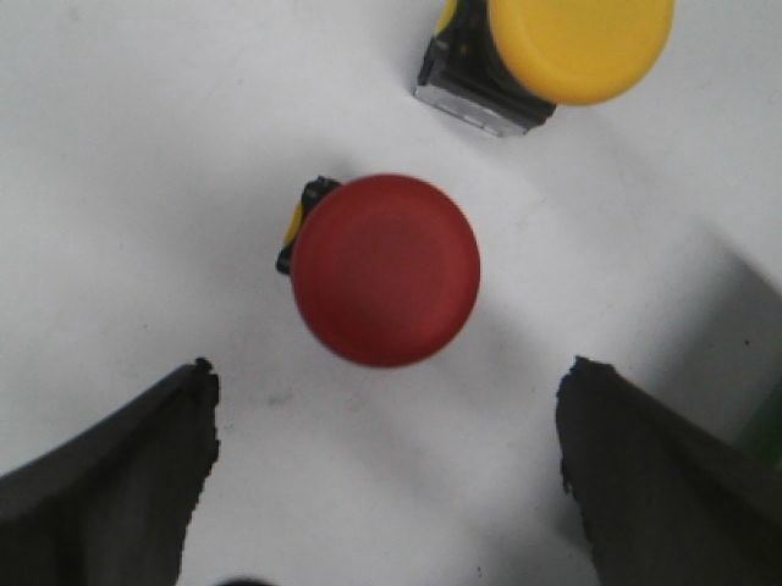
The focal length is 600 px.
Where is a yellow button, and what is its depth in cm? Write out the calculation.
Pixel: (577, 51)
Edge pixels: (497, 52), (660, 52)
Apparent size = 660 − 497 = 163 px
True size ≈ 3.4 cm
Distance = focal length × true size / apparent size = 600 × 3.4 / 163 = 12.5 cm
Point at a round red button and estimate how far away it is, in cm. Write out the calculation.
Pixel: (386, 261)
Edge pixels: (318, 338), (452, 204)
Apparent size = √((452 − 318)² + (338 − 204)²) = 190 px
True size ≈ 3.8 cm
Distance = focal length × true size / apparent size = 600 × 3.8 / 190 = 12.0 cm
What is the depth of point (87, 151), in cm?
17.6
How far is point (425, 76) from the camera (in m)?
0.170
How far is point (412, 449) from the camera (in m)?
0.203
